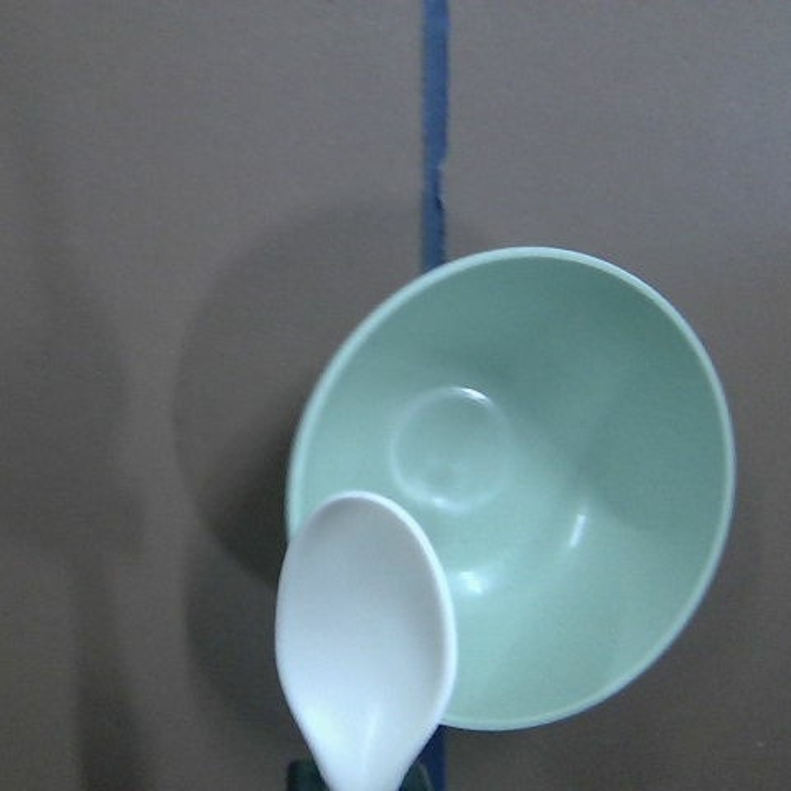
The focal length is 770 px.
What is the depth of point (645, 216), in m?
0.282
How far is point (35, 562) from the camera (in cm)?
24.3
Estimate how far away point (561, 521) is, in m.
0.270
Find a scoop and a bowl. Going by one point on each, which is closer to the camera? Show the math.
Scoop: at (363, 630), depth ≈ 14.6 cm
Bowl: at (528, 399), depth ≈ 26.6 cm
Depths: 14.6 < 26.6
Closer: scoop
